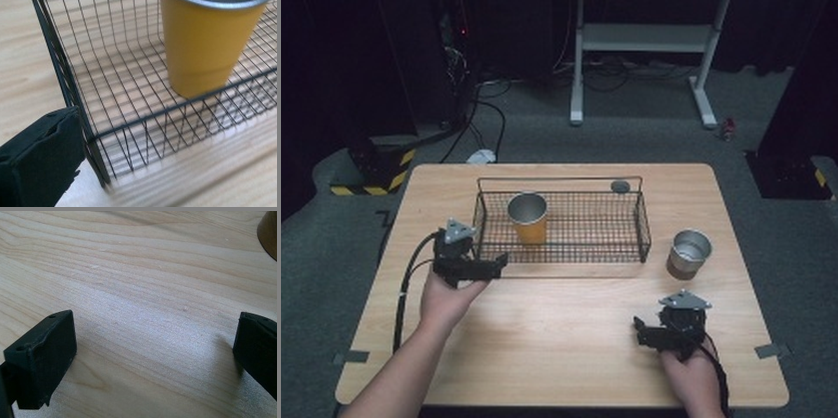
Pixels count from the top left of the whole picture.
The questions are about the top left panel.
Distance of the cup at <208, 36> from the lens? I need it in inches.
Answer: 5.9 inches
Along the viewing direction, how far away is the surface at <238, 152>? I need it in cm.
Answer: 19.5 centimetres
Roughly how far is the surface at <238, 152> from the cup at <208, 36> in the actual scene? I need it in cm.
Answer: 10.6 centimetres
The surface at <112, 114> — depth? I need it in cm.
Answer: 22.2 centimetres
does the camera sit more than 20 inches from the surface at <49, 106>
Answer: No
